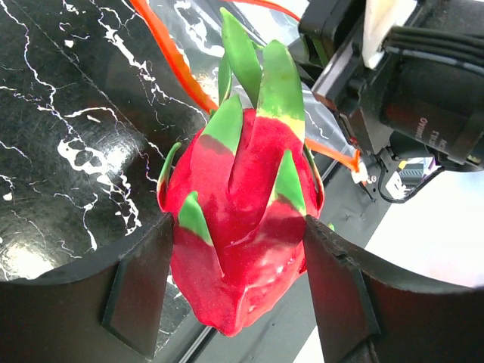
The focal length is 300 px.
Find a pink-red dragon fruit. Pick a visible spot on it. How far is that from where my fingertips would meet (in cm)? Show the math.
Where the fingertips would meet: at (239, 222), depth ≈ 14.9 cm
Pink-red dragon fruit: at (242, 227), depth ≈ 13.8 cm
Ahead = object depth − fingertip depth = 13.8 − 14.9 = -1.1 cm
Right of the fingertips ≈ 0.2 cm
Down from the fingertips ≈ 0.1 cm
Total distance = √(ahead² + right² + down²) = √((-1.1)² + 0.2² + 0.1²) = 1.1 cm
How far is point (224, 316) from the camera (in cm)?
14.2
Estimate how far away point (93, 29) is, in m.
0.26
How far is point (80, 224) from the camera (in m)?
0.26
